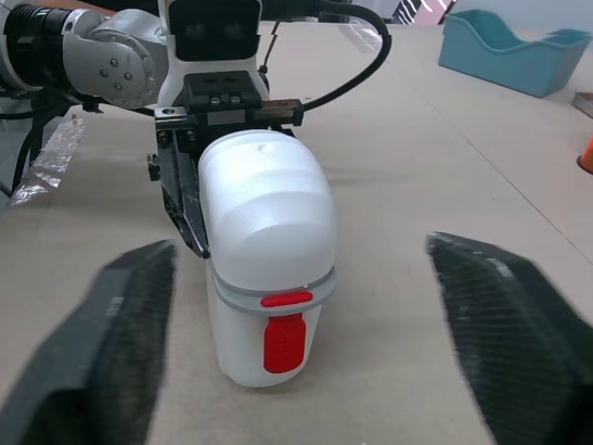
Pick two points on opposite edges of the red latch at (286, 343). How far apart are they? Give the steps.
Actual size ≈ 1.6 cm
Opposite edges: (263, 343), (306, 343)
Size in the image = 306 - 263 = 43 px
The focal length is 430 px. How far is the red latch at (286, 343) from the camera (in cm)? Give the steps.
Distance from the camera = focal length × actual size / size in the image = 430 × 1.6 / 43 = 16.0 cm
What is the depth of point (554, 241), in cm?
28.7
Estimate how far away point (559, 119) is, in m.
0.466
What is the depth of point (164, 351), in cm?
8.7
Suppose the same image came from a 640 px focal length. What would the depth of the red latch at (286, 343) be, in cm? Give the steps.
Distance from the camera = focal length × actual size / size in the image = 640 × 1.6 / 43 = 23.8 cm
